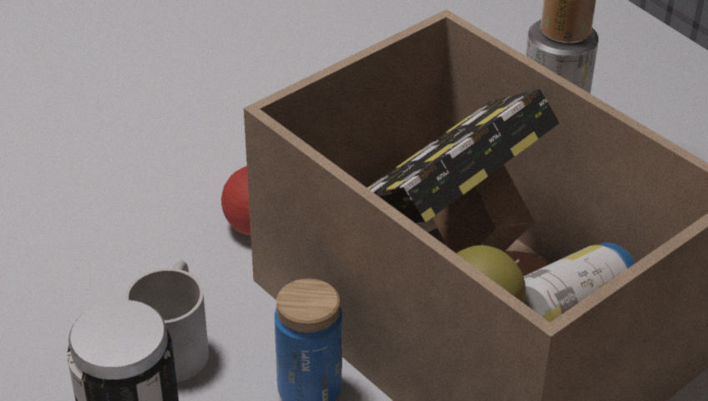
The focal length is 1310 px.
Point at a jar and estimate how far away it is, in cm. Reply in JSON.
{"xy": [308, 342], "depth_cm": 115.0}
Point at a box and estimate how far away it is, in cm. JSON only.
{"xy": [466, 154], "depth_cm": 116.5}
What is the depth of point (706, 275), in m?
1.14
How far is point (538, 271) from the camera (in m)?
1.16
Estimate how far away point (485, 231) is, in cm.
124.9
